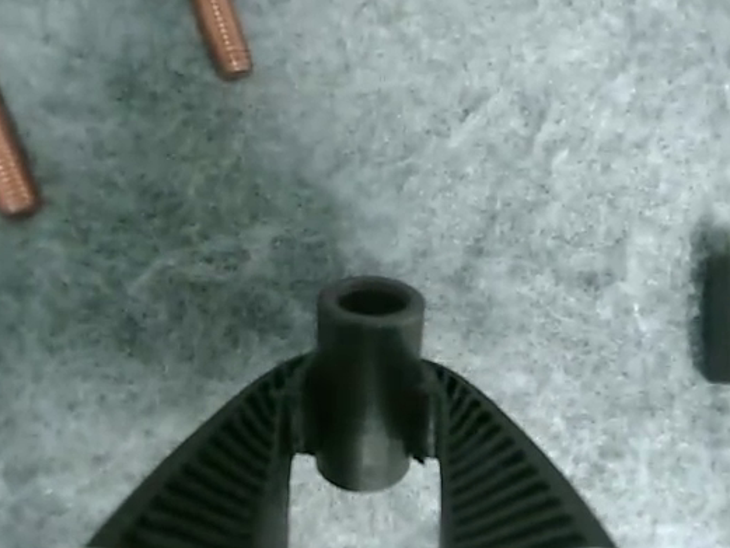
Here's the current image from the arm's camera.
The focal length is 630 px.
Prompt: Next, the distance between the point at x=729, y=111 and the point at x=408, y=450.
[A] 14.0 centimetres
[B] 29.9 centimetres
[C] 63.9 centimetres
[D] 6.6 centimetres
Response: A

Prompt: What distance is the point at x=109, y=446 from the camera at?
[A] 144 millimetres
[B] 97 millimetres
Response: A

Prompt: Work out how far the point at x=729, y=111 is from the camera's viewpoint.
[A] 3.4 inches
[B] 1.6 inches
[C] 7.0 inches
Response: C

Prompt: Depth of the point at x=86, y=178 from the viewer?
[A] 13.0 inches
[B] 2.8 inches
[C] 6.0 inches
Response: C

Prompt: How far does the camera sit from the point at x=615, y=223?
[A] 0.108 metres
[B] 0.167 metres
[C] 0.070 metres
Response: B

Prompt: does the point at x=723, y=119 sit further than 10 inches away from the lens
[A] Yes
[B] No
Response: B

